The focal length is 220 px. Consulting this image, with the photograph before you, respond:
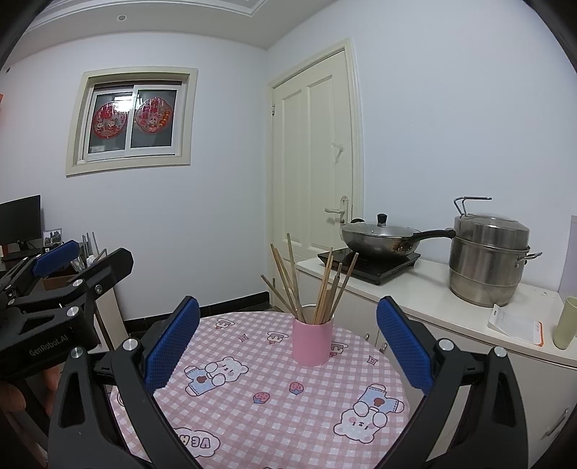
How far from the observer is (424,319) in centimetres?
44.5

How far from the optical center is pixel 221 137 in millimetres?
1631

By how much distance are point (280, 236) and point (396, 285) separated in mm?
1275

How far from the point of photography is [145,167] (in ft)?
4.41

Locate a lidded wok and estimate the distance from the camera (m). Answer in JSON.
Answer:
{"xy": [382, 238], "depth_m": 0.672}

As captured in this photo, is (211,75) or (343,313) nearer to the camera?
(343,313)

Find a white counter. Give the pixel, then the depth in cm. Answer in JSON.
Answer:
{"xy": [432, 299], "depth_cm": 50.6}

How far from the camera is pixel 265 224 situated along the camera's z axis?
197.5 centimetres

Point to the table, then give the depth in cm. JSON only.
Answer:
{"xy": [270, 415], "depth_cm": 27.3}

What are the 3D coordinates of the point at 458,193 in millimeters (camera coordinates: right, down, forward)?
(708, -174, 709)

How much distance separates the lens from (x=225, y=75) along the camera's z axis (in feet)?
4.99

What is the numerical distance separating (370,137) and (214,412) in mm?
1245

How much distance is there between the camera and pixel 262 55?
5.437 ft

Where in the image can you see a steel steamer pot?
[487,259]

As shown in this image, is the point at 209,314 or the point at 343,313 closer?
the point at 343,313

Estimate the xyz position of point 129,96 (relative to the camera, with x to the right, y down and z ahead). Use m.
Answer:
(-1.260, -1.110, 1.186)

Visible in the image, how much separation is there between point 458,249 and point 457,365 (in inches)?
24.87

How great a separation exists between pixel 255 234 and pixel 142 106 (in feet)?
4.89

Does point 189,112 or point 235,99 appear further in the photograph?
point 235,99

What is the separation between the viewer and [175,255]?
1566 millimetres

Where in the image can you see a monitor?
(19,220)

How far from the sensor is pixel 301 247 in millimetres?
1622

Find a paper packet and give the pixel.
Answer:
(512, 321)
